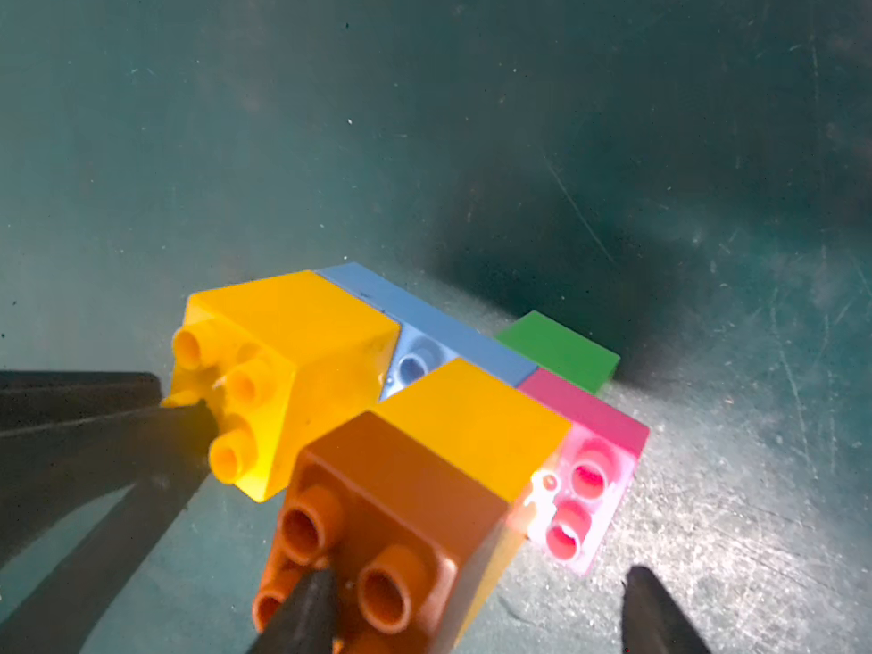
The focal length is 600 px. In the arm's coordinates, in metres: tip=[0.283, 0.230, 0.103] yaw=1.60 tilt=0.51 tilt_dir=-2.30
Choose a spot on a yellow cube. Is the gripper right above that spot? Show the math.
Yellow cube: pixel (280, 344)
Where the gripper would land: (463, 610)
Offset right in the picture ≈ -0.042 m
Offset up in the picture ≈ 0.034 m
Picture right, in the arm's axes = (cos(yaw), sin(yaw)) = (cos(1.60), sin(1.60)) = (-0.029, 1.000)
Picture up, in the arm's axes = (-sin(yaw), cos(yaw)) = (-1.000, -0.029)
Move = offset right * picture right + offset up * picture up = -0.042 * (-0.029, 1.000) + 0.034 * (-1.000, -0.029) = (-0.033, -0.043) m
New position = tip + move = (0.283, 0.230) + (-0.033, -0.043) = (0.250, 0.187) m
Length of the move = sqrt((-0.033)^2 + (-0.043)^2) = 0.054 m
Lined up (within 0.02 m)? 0.054 >= 0.02, so no
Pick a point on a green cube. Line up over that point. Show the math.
Green cube: pixel (535, 336)
Where the gripper would land: (463, 610)
Offset right in the picture ≈ -0.010 m, after correcting for the viewing angle (in raw pixels, the point is right of the landing spot)
Offset up in the picture ≈ 0.025 m
Picture right, in the arm's axes = (cos(yaw), sin(yaw)) = (cos(1.60), sin(1.60)) = (-0.029, 1.000)
Picture up, in the arm's axes = (-sin(yaw), cos(yaw)) = (-1.000, -0.029)
Move = offset right * picture right + offset up * picture up = -0.010 * (-0.029, 1.000) + 0.025 * (-1.000, -0.029) = (-0.025, -0.011) m
New position = tip + move = (0.283, 0.230) + (-0.025, -0.011) = (0.258, 0.219) m
Length of the move = sqrt((-0.025)^2 + (-0.011)^2) = 0.027 m
Already lined up (within 0.02 m)? 0.027 >= 0.02, so no
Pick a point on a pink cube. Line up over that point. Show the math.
Pink cube: pixel (584, 482)
Where the gripper would land: (463, 610)
Offset right in the picture ≈ 0.012 m
Offset up in the picture ≈ 0.008 m
Picture right, in the arm's axes = (cos(yaw), sin(yaw)) = (cos(1.60), sin(1.60)) = (-0.029, 1.000)
Picture up, in the arm's axes = (-sin(yaw), cos(yaw)) = (-1.000, -0.029)
Move = offset right * picture right + offset up * picture up = 0.012 * (-0.029, 1.000) + 0.008 * (-1.000, -0.029) = (-0.008, 0.012) m
New position = tip + move = (0.283, 0.230) + (-0.008, 0.012) = (0.275, 0.242) m
Length of the move = sqrt((-0.008)^2 + 0.012^2) = 0.014 m
Already lined up (within 0.02 m)? 0.014 < 0.02, so yes
